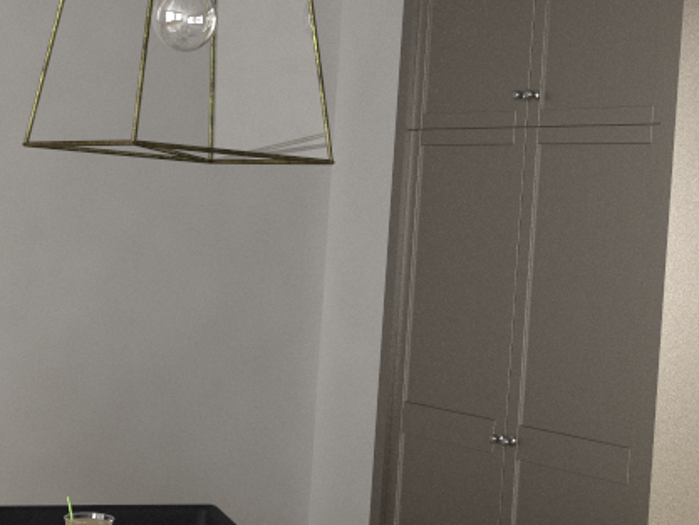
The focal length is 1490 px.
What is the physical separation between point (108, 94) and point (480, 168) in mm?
1446

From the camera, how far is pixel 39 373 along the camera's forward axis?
4839 mm

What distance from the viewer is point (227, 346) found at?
5283 millimetres

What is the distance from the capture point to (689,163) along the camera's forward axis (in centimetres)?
360

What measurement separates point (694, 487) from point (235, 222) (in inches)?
84.4

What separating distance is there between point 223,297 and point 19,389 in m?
0.83

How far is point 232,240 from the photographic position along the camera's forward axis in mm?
5268

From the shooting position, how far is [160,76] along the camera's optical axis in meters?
5.05

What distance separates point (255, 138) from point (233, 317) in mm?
3213

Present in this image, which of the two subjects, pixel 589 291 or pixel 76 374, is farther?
pixel 76 374

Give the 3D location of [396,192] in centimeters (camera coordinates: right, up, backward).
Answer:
(14, 21, -437)

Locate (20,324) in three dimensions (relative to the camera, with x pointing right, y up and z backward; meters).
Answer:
(-1.06, -0.20, -4.79)

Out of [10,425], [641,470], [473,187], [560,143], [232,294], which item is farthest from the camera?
[232,294]

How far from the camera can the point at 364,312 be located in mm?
5333

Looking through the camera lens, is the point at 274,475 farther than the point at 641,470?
Yes

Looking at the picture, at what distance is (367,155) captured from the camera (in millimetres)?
5349

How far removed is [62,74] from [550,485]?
2.11 meters

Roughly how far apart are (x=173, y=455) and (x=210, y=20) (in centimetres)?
338

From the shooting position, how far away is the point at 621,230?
3719 mm

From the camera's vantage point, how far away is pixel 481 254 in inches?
162

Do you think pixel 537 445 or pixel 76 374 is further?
pixel 76 374

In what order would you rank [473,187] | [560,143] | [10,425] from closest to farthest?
[560,143] → [473,187] → [10,425]

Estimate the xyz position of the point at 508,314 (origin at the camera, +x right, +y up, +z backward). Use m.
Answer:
(0.43, -0.14, -4.01)
